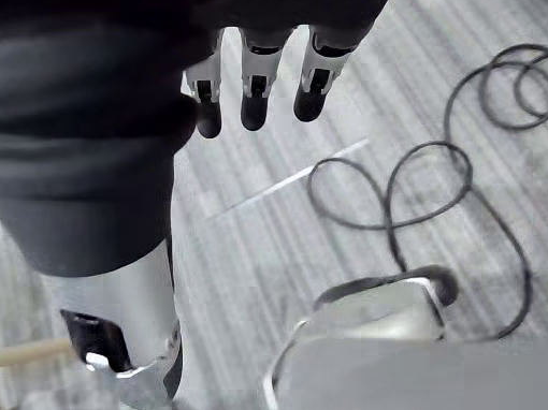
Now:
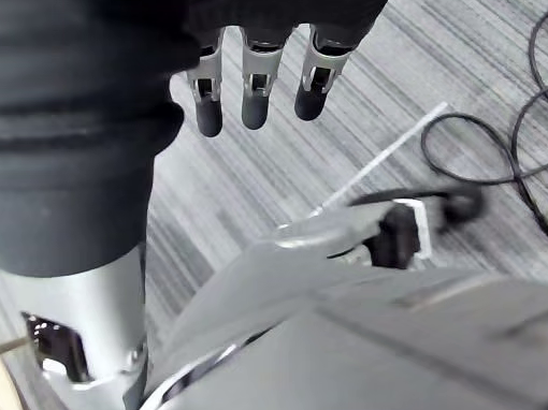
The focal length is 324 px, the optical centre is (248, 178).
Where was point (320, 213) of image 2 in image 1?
[230, 215]
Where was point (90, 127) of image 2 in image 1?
on the gripper
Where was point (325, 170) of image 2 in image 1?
[246, 176]
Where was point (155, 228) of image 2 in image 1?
hidden
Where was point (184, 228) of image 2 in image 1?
hidden
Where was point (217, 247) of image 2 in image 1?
hidden
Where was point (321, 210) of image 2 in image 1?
[231, 213]
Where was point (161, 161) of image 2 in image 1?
hidden
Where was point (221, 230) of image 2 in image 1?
hidden
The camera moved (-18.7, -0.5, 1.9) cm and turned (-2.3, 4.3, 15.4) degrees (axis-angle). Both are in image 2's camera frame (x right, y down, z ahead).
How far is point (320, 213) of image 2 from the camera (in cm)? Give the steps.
Match in image 1: (230, 215)
Lens distortion: small
With the camera's turn undone = (230, 215) rotated by (2.3, -4.3, -15.4) degrees = (215, 209)
Disparity in x = 215 - 320 = -105 px
Pixels from centre = 215 - 248 = -33 px
Depth = (focal length · move right - pixels from centre · move ahead) / disparity = (324 · (-18.7) - (-33) · 1.9) / (-105) = (-6058.8 - (-62.7)) / (-105) = -5996.1 / (-105) = 57.1 cm
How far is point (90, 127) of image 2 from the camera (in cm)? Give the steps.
Match in image 1: it moves with the camera, so can't triangulate
Estimated depth ≈ 4.8 cm
